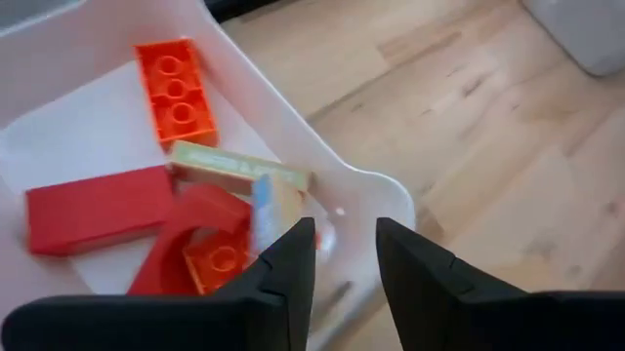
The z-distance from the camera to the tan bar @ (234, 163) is 17.2cm.
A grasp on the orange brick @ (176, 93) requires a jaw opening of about 3.2cm.
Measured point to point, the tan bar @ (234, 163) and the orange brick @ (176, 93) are 6.0cm apart.
